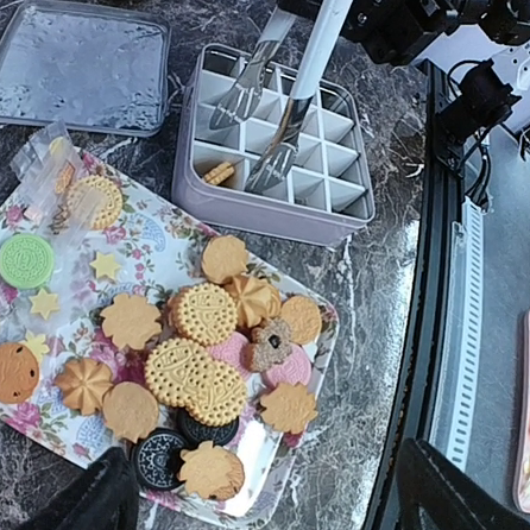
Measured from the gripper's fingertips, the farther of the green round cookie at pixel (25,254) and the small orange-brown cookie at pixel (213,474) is the green round cookie.
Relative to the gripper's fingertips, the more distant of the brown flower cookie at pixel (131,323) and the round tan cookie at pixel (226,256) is the round tan cookie.
